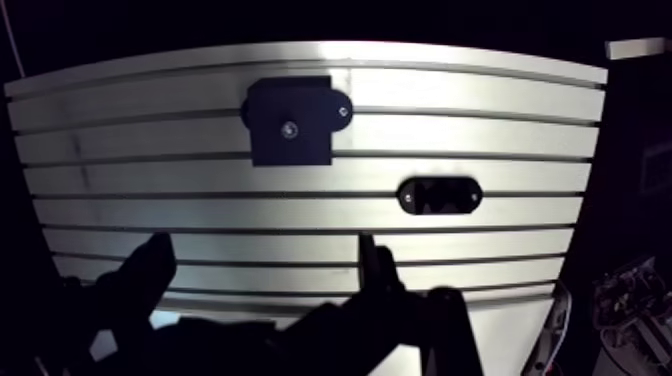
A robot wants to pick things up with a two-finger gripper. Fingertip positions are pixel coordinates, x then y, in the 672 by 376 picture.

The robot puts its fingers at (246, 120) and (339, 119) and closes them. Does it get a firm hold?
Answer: Yes

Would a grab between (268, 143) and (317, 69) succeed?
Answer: No

